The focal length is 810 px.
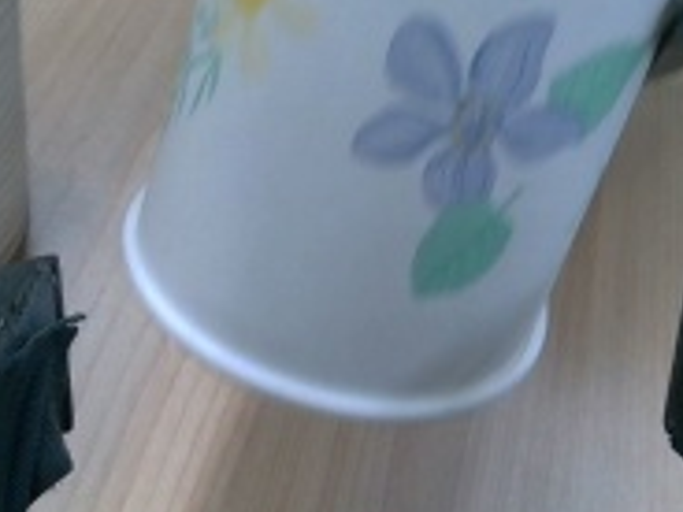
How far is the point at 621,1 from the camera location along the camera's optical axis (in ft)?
0.29

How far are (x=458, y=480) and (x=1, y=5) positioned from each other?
0.17 meters

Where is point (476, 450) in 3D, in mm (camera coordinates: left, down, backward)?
(-39, 57, -235)

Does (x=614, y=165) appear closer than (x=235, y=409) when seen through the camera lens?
No

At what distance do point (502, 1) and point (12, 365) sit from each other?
0.207ft

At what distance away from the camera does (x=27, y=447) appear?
0.274 feet

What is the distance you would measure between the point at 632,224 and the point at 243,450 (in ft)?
0.57

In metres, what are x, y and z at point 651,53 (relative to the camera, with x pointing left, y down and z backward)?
(-0.036, -0.024, -0.099)

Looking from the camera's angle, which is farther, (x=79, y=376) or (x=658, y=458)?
(x=658, y=458)

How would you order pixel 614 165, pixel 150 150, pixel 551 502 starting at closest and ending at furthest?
pixel 551 502 < pixel 150 150 < pixel 614 165

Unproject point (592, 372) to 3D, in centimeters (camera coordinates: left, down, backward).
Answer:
(-8.0, 3.8, -26.3)

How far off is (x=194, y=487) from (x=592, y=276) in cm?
15.8

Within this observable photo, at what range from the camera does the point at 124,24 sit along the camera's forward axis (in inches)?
11.37

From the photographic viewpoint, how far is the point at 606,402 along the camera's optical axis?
25.8 centimetres

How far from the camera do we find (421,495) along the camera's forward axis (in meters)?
0.22

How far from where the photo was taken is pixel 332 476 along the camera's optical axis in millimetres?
218

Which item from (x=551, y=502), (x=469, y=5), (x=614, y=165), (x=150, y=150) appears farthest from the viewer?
(x=614, y=165)

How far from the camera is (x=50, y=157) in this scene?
24.9 centimetres

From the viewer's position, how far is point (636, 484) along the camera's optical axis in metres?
0.24

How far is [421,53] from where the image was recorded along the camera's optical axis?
89 mm

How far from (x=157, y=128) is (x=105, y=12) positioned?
0.182 ft

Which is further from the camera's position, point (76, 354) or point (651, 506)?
point (651, 506)

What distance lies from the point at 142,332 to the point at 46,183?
58mm
